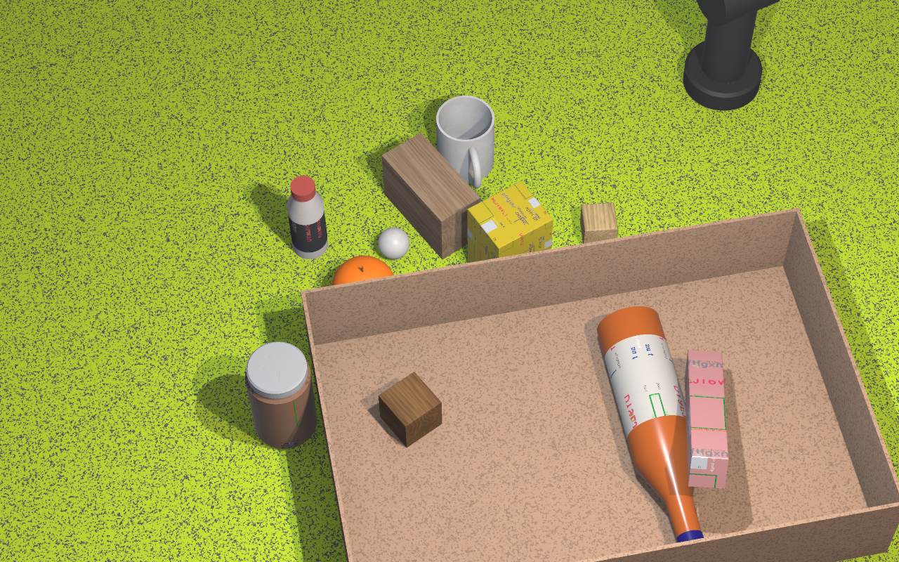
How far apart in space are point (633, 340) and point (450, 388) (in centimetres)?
22.8

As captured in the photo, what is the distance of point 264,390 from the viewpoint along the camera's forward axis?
208.1 centimetres

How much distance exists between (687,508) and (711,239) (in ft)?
1.136

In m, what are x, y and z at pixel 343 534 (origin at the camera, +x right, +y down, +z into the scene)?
(-0.114, 0.273, 2.013)

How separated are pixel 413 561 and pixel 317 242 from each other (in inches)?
17.17

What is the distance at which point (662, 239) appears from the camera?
87.28 inches

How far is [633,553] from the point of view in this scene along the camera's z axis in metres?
1.979

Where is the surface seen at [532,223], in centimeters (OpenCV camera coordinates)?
(9.9, -6.9, 221.5)

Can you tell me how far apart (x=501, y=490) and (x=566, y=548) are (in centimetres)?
10.3

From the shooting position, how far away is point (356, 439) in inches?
86.27

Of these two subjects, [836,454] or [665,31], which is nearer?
[836,454]

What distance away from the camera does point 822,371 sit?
222.7 centimetres

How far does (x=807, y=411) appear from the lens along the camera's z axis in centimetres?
220.5

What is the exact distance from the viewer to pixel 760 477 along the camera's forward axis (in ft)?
7.079

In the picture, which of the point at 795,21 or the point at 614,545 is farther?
the point at 795,21

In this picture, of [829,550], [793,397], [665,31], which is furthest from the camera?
[665,31]

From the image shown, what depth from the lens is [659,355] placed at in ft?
7.106
